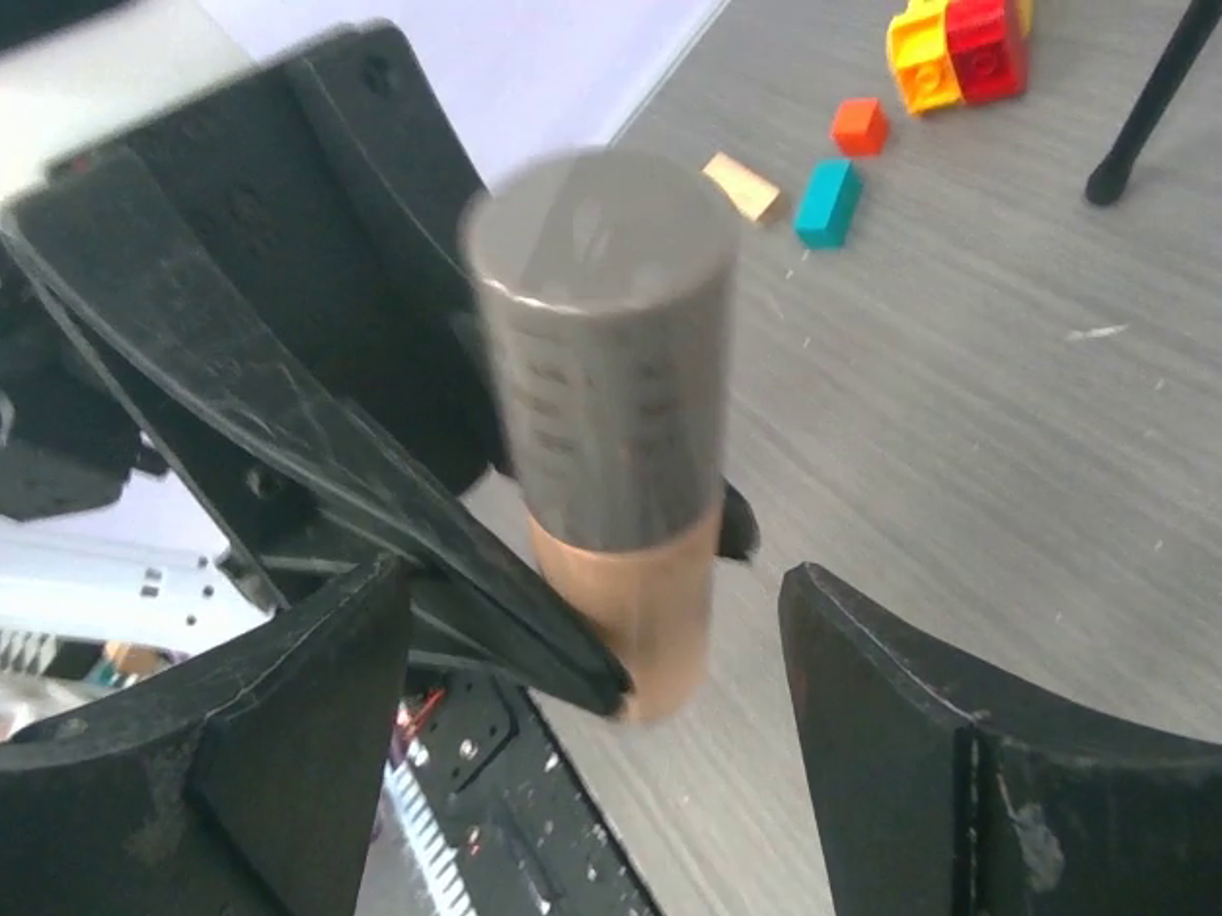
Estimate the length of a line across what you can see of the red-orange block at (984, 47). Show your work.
Physical size ~ 4.0 cm
Opposite edges: (949, 55), (1024, 40)
Size in the image = sqrt((1024 - 949)**2 + (55 - 40)**2) = 76 px
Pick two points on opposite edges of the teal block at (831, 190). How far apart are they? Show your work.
Physical size ~ 5.9 cm
Opposite edges: (813, 249), (842, 158)
Size in the image = sqrt((842 - 813)**2 + (249 - 158)**2) = 96 px
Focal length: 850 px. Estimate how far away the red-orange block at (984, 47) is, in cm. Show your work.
Depth = focal length * physical size / size in the image = 850 * 4.0 / 76 = 44.7 cm
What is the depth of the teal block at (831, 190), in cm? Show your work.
Depth = focal length * physical size / size in the image = 850 * 5.9 / 96 = 52.2 cm
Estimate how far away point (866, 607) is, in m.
0.12
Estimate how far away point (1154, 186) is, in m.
0.43
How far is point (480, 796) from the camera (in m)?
0.55
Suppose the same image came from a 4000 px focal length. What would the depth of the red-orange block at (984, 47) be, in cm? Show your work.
Depth = focal length * physical size / size in the image = 4000 * 4.0 / 76 = 210.5 cm
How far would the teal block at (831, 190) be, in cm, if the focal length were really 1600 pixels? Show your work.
Depth = focal length * physical size / size in the image = 1600 * 5.9 / 96 = 98.3 cm
